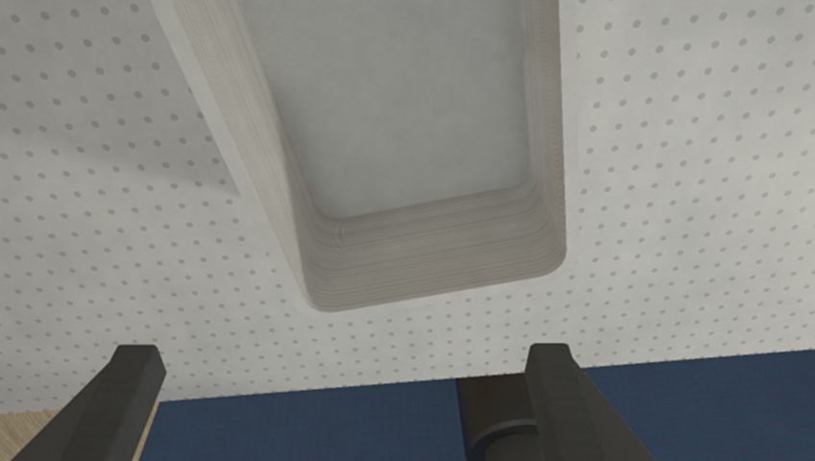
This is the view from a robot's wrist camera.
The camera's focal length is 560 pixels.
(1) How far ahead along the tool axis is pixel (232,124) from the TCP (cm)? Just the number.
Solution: 11.5
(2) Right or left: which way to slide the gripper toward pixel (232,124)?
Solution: left
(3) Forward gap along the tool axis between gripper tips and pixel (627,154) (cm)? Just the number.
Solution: 19.2
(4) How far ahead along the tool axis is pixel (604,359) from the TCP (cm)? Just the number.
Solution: 19.5
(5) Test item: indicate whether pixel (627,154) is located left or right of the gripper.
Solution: right
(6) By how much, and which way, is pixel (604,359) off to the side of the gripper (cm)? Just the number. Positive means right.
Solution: +16.8
